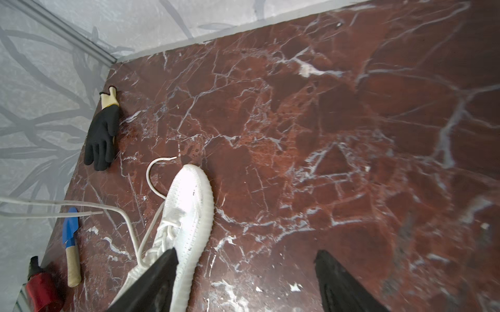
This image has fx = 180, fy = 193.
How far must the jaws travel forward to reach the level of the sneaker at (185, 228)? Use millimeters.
139
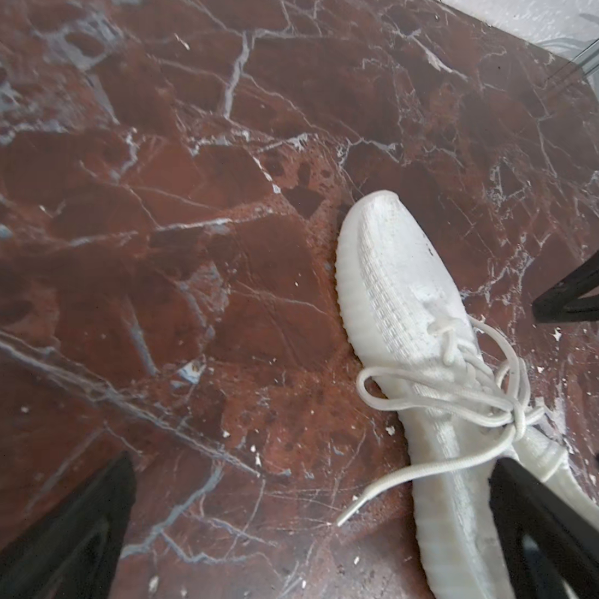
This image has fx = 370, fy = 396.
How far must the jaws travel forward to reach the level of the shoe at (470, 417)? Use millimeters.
72
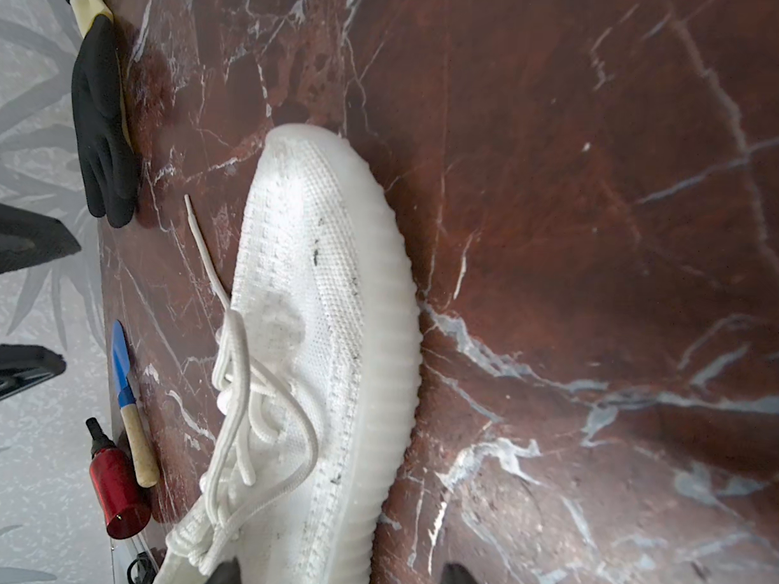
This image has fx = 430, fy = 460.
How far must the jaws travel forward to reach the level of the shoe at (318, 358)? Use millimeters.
75
